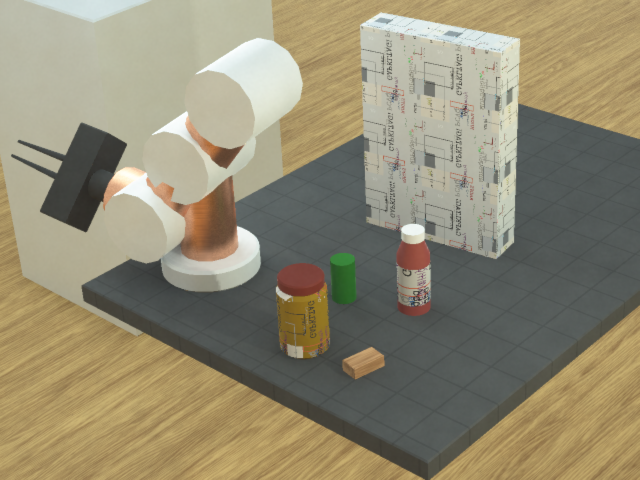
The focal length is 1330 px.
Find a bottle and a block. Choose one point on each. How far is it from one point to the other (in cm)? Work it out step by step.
Bottle: pixel (413, 272), depth ~ 174.3 cm
Block: pixel (363, 363), depth ~ 165.9 cm
Difference in the image plane ~ 13.1 cm
Depth difference = 174.3 - 165.9 = 8.4 cm
Distance = sqrt(difference in the image plane**2 + depth difference**2) = sqrt(13.1**2 + 8.4**2) = 15.6 cm
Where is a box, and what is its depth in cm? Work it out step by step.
Location: (440, 131)
Edge pixels: (433, 241), (440, 24)
Size in pixels = sqrt((440 - 433)**2 + (241 - 24)**2) = 217 px
True size ~ 32.0 cm
Depth = focal length * true size / size in pixels = 1330 * 32.0 / 217 = 196.1 cm
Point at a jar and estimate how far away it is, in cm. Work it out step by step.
Location: (302, 311)
Edge pixels: (300, 263), (305, 358)
Size in pixels = sqrt((305 - 300)**2 + (358 - 263)**2) = 95 px
True size ~ 12.1 cm
Depth = focal length * true size / size in pixels = 1330 * 12.1 / 95 = 169.4 cm
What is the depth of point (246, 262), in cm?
185.5
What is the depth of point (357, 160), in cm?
218.3
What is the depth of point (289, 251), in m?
1.939
